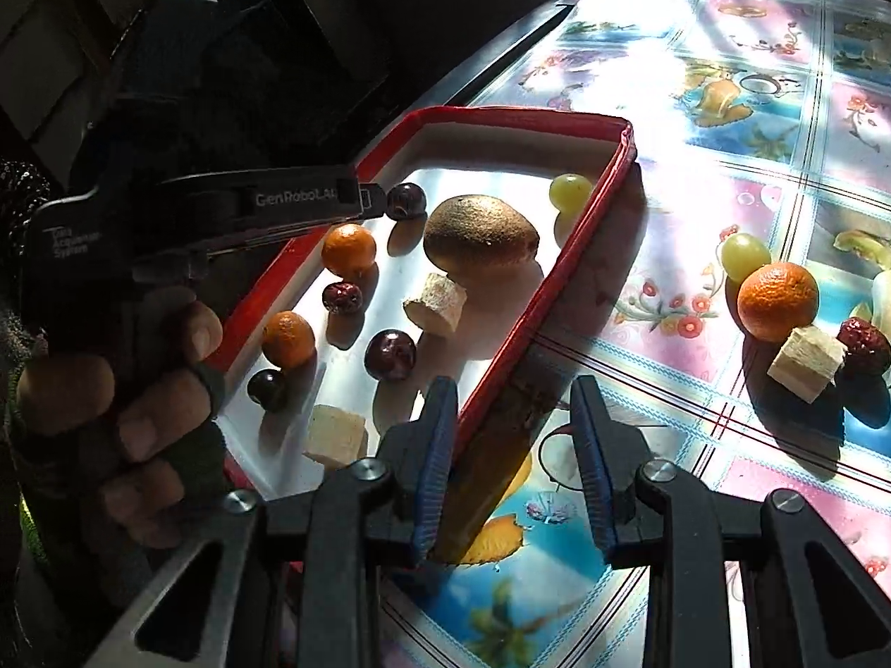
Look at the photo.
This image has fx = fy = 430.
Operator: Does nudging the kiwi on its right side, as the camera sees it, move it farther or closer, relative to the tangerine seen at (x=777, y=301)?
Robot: farther
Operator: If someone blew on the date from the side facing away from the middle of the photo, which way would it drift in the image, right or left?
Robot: left
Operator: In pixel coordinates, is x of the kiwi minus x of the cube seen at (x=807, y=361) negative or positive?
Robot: negative
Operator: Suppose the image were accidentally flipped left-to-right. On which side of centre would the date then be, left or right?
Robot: left
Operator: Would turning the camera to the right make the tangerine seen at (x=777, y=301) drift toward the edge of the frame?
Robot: no
